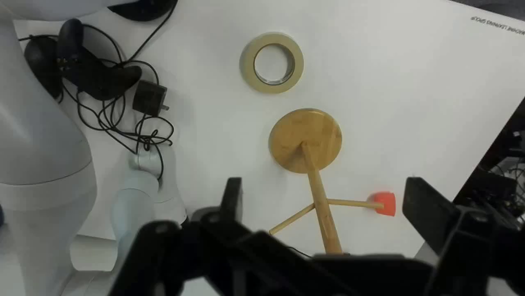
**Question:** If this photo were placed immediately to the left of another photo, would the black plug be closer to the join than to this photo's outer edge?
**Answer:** no

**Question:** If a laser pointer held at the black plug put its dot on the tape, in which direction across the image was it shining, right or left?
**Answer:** right

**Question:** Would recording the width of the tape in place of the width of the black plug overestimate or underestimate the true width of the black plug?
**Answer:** overestimate

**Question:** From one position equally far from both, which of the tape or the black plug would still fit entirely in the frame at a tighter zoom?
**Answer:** the black plug

